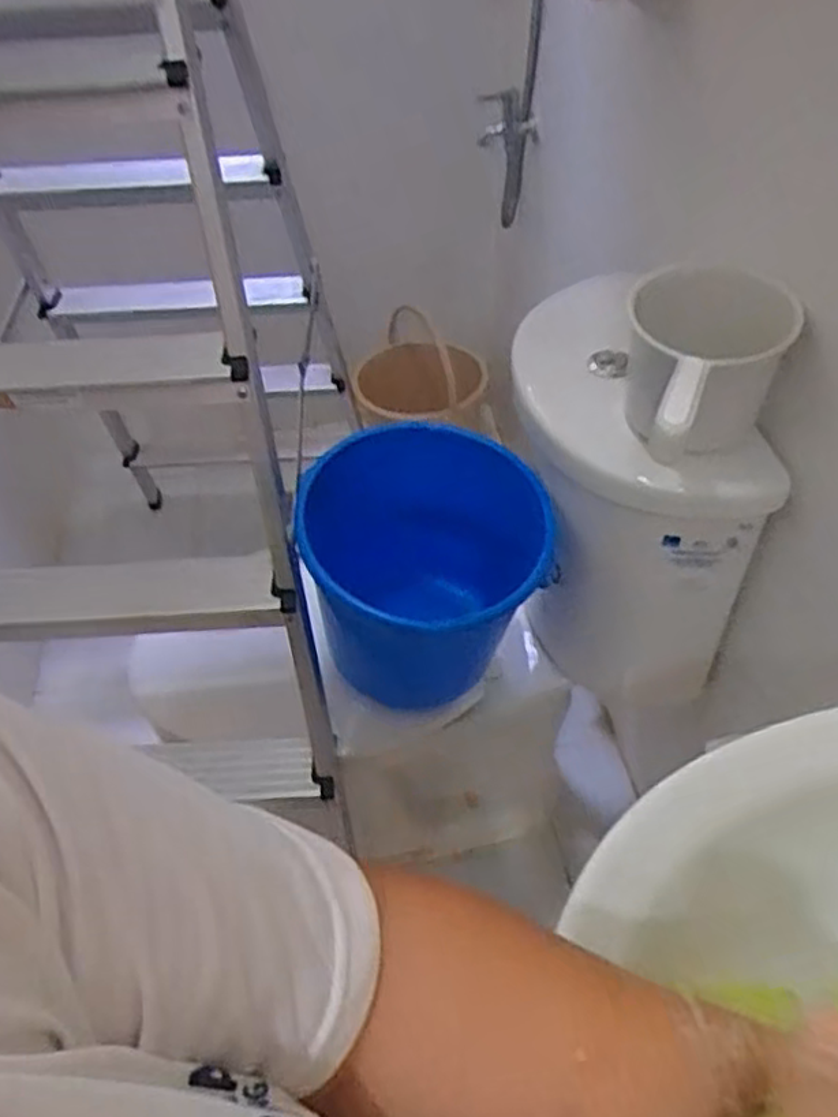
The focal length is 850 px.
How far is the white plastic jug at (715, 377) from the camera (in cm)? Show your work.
Opposite edges: (715, 267), (715, 452)
Actual size ≈ 15.9 cm
Size in the image = 452 − 267 = 185 px
Depth = focal length × actual size ÷ size in the image = 850 × 15.9 ÷ 185 = 73.1 cm
